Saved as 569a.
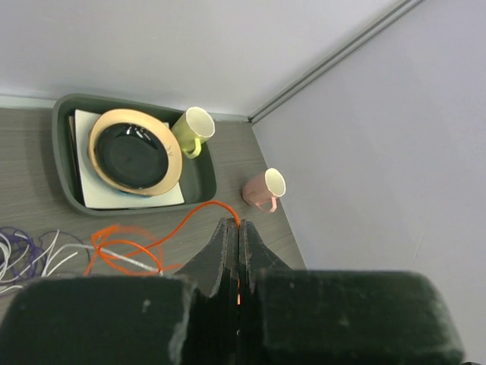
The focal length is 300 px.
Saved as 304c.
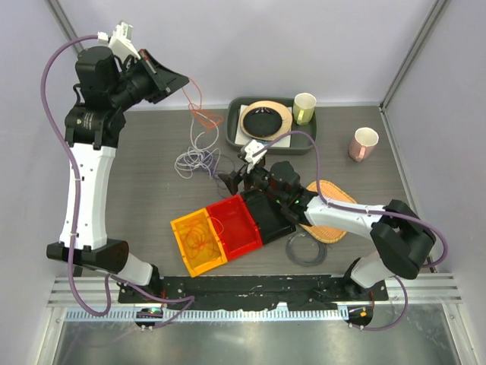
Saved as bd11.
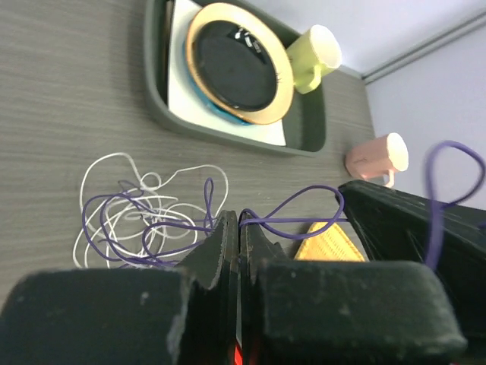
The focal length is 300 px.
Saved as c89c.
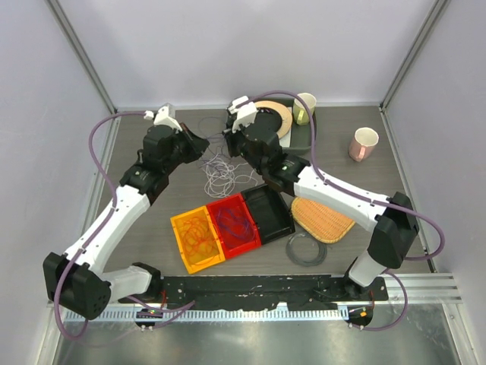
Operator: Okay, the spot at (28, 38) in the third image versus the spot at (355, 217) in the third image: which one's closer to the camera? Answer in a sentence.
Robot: Comparing how far the spot at (28, 38) in the third image and the spot at (355, 217) in the third image are from the camera, the nearer is the spot at (355, 217) in the third image.
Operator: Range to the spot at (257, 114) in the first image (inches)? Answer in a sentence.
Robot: The estimated depth of the spot at (257, 114) in the first image from the camera is 41.7 inches.
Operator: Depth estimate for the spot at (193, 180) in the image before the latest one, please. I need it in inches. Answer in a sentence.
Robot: The estimated depth of the spot at (193, 180) in the image before the latest one from the camera is 17.4 inches.
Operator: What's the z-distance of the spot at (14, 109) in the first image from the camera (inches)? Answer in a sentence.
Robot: The distance from the camera to the spot at (14, 109) in the first image comes out to 21.8 inches.
